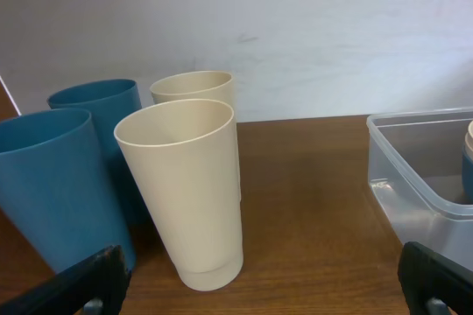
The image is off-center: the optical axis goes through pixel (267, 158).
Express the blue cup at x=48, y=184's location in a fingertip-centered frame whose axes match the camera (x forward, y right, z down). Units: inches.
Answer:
(4.5, -6.4, -0.6)
